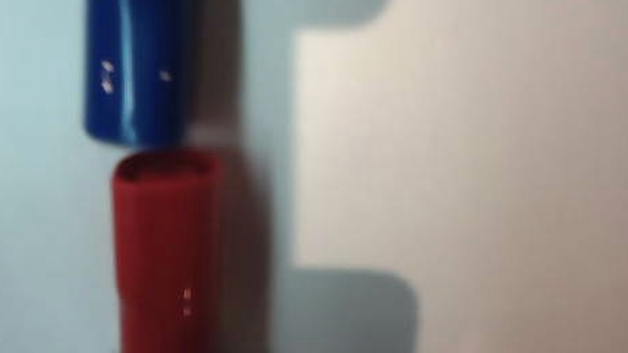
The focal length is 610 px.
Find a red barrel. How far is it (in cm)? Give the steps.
Location: (167, 190)
Endpoints: (117, 266), (219, 266)
Size in the image = 219 - 117 = 102 px
True size ≈ 1.4 cm
Distance = focal length * true size / size in the image = 610 * 1.4 / 102 = 8.4 cm
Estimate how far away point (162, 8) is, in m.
0.077
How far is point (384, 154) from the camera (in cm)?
9.3
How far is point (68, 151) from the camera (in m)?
0.096
